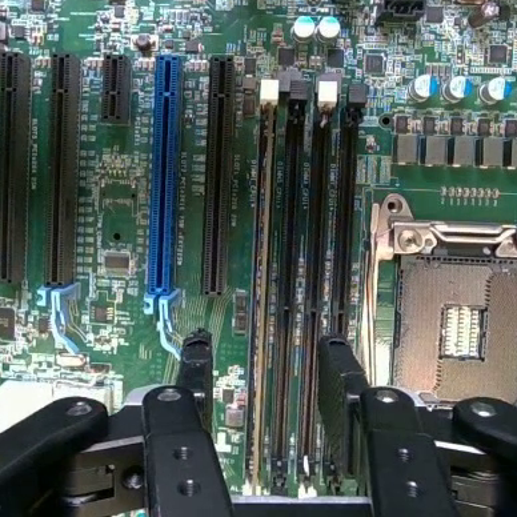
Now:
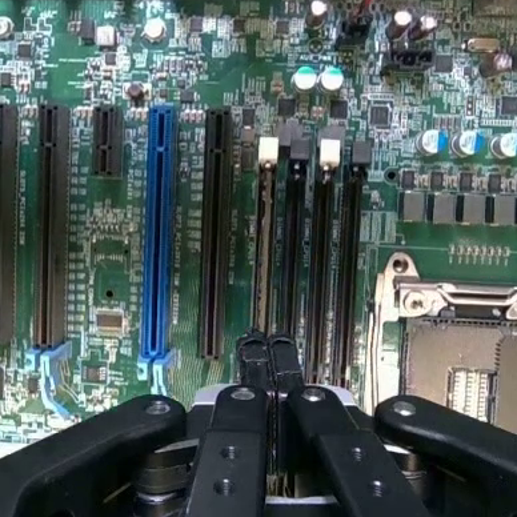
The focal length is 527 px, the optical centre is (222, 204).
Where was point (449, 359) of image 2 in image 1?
[442, 295]
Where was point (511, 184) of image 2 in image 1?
[499, 128]
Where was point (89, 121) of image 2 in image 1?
[99, 71]
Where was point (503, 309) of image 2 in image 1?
[492, 247]
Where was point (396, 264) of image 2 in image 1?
[391, 205]
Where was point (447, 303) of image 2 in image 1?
[439, 241]
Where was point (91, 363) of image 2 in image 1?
[99, 303]
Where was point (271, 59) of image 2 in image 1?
[271, 11]
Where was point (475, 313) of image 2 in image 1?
[466, 251]
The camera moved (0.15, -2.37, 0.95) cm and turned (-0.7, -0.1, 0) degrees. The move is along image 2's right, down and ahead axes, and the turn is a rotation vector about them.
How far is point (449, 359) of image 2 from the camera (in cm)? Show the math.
Match in image 1: (442, 295)
Lens distortion: small
With the camera's turn undone = (442, 295) rotated by (0.7, 0.1, 0) degrees = (443, 288)
Disparity in y = 288 - 359 = -71 px
Pixels from centre = 288 - 204 = 84 px
Depth = (focal length * move down - pixels from centre * move ahead) / disparity = (527 * (-2.37) - 84 * 0.95) / (-71) = (-1248.99 - 79.8) / (-71) = -1328.79 / (-71) = 18.7 cm
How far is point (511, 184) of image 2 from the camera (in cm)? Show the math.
Match in image 1: (499, 128)
Lens distortion: small
With the camera's turn undone = (499, 128) rotated by (0.7, 0.1, 0) degrees = (501, 121)
Disparity in y = 121 - 184 = -63 px
Pixels from centre = 121 - 204 = -83 px
Depth = (focal length * move down - pixels from centre * move ahead) / disparity = (527 * (-2.37) - (-83) * 0.95) / (-63) = (-1248.99 - (-78.85)) / (-63) = -1170.14 / (-63) = 18.6 cm
